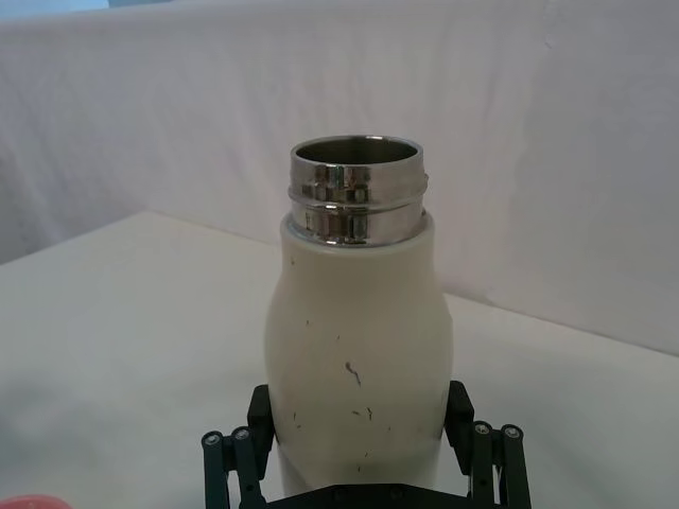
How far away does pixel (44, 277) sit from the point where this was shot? ~0.592 m
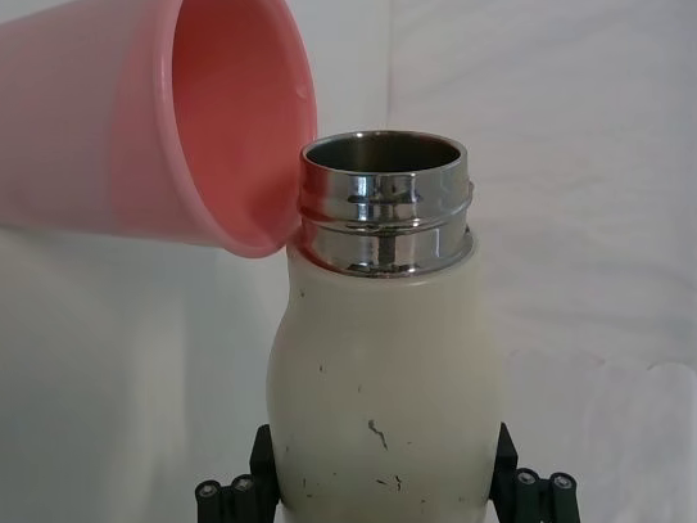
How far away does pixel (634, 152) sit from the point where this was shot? ~0.462 m
